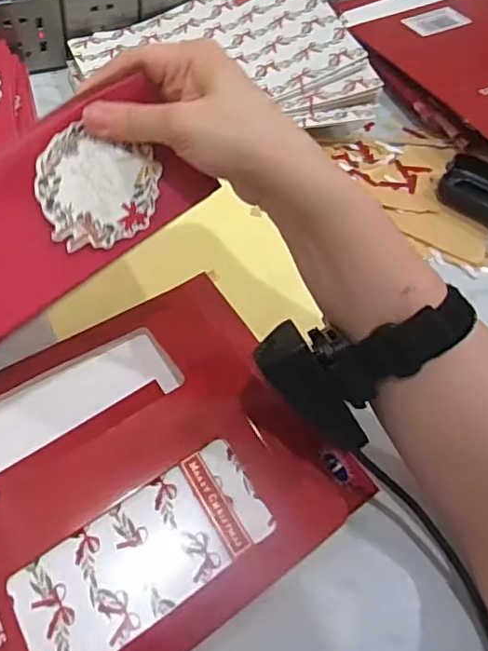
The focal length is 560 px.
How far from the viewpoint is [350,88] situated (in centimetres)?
51.7

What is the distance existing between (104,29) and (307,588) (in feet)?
1.729

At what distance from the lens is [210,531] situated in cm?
36.4

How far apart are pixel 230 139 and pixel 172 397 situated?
199 mm

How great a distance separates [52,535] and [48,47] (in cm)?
46.9

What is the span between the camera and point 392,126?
1.941 ft

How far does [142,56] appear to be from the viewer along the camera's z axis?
0.912 feet

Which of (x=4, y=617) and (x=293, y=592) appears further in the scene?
(x=293, y=592)

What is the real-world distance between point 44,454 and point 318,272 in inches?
8.45

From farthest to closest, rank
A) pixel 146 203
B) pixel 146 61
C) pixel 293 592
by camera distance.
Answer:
1. pixel 293 592
2. pixel 146 203
3. pixel 146 61

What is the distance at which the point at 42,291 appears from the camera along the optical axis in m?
0.320

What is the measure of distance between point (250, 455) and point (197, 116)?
0.215 m

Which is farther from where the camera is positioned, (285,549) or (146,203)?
(285,549)

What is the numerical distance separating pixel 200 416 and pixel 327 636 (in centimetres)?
13.1

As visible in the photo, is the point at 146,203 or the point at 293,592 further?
the point at 293,592

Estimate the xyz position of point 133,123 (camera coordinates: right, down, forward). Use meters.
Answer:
(-0.059, -0.109, 0.282)

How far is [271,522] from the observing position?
1.221 feet

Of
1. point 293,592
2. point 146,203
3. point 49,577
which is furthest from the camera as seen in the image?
point 293,592

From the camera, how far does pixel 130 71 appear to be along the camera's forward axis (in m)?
0.284

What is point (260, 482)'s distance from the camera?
380 mm

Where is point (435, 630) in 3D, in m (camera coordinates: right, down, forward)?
(0.099, 0.157, 0.381)

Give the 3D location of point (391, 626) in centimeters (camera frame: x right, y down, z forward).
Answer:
(7.6, 15.6, 37.8)

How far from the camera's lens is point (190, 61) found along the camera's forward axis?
27.7 centimetres
